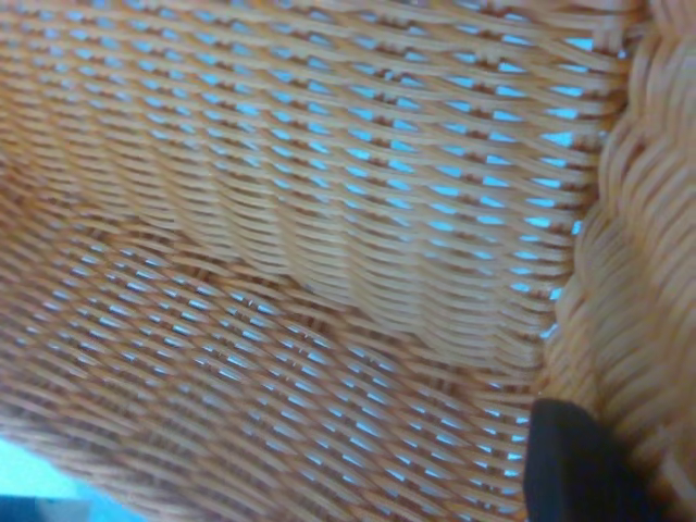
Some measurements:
Give the 3D distance separating point x=594, y=504 and point x=633, y=498. Give it in centimeters.
Just about 0.6 cm.
How far is point x=633, y=498 from me, looking through this camera in centimeters?
I'd estimate 8.6 cm.
what depth is point x=585, y=438 at
Give it in centimeters.
The camera is 10.4 cm from point x=585, y=438.
Camera distance of point x=594, y=504 in centimeters?
The camera is 8.5 cm from point x=594, y=504.
